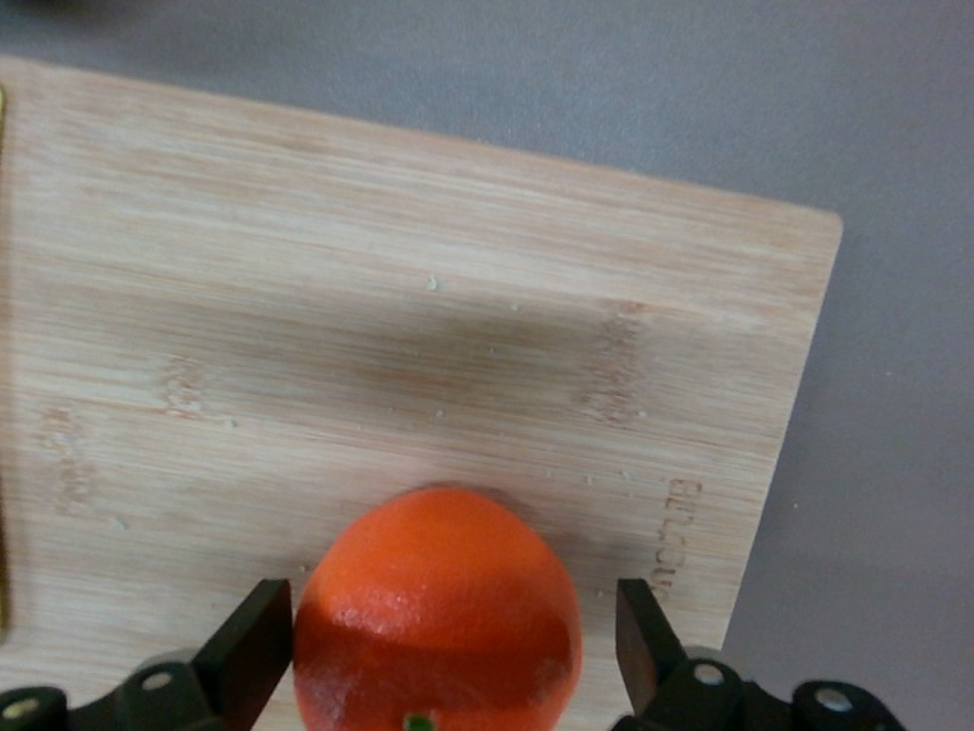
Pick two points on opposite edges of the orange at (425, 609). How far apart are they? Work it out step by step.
Physical size ≈ 7.0 cm
Edge pixels: (299, 609), (579, 609)
Size in pixels = 579 - 299 = 280 px
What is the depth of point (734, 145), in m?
0.17
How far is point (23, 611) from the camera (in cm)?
18.8
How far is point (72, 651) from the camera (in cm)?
19.1
